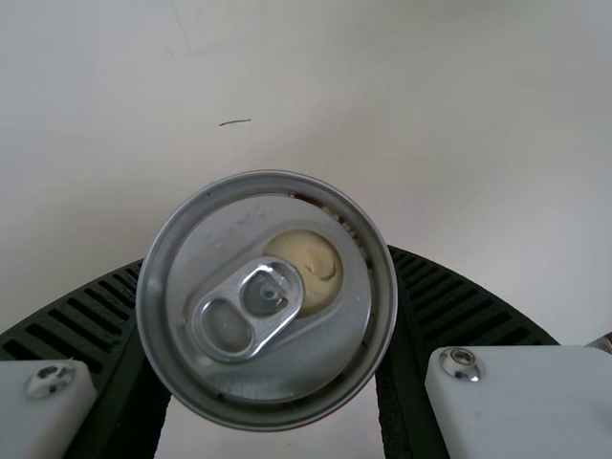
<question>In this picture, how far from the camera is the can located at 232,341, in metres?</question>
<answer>0.085 metres.</answer>
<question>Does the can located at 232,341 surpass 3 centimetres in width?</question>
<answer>Yes.</answer>
